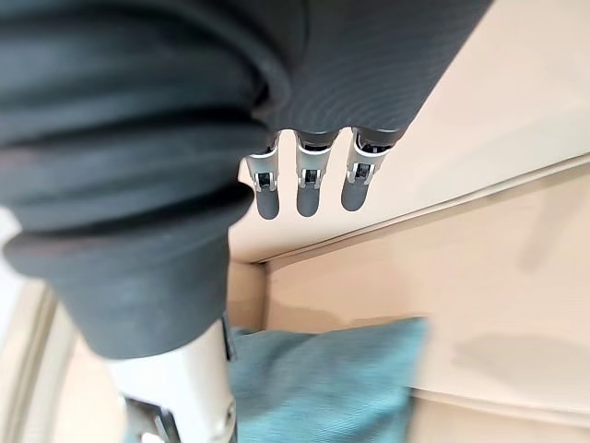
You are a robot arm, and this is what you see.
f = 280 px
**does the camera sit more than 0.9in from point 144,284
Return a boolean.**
True

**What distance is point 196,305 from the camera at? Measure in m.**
About 0.068m

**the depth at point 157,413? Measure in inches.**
About 3.1in

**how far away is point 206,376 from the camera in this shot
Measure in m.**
About 0.084m

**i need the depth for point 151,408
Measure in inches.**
About 3.1in

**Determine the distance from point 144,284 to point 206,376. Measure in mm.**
About 41mm

